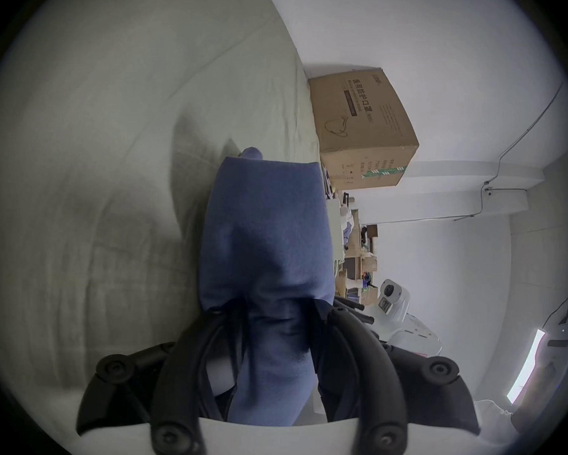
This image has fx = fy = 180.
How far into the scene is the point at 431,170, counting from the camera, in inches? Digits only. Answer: 68.7
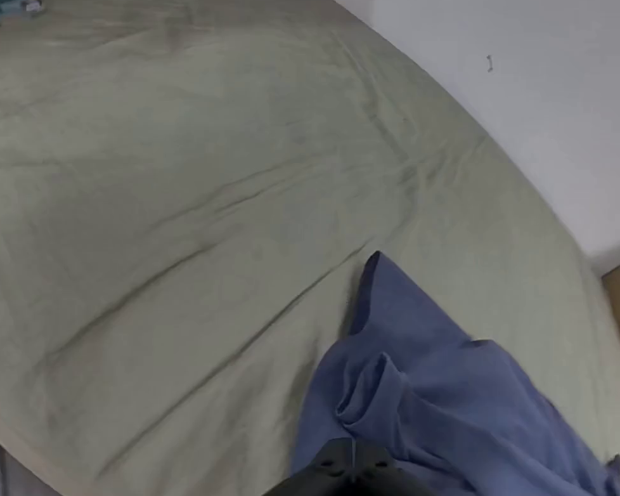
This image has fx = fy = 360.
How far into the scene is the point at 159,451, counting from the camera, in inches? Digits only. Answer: 4.9
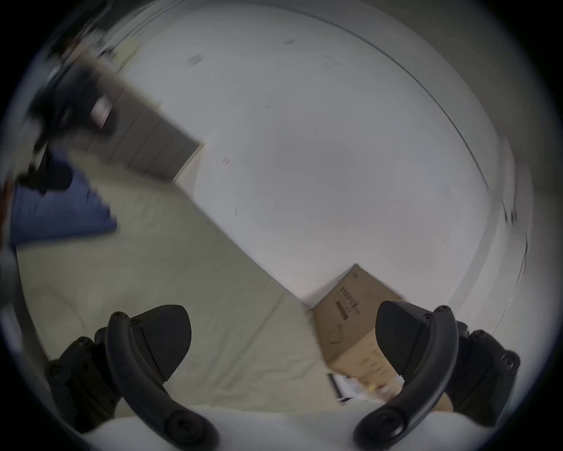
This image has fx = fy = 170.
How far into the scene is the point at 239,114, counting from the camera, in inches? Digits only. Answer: 44.5
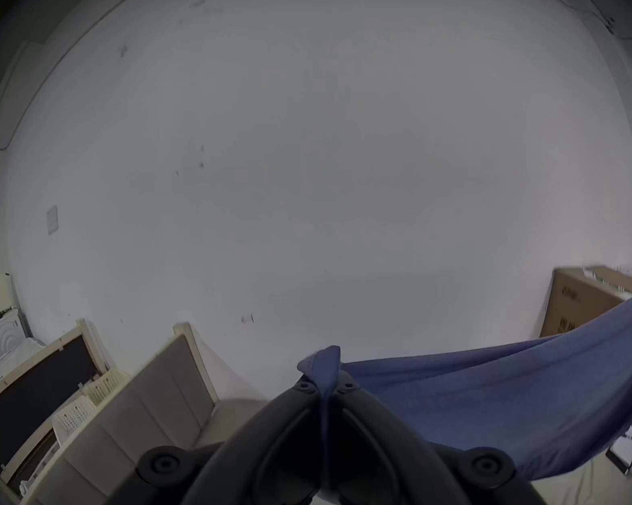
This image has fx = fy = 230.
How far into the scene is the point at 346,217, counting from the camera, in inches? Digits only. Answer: 26.0
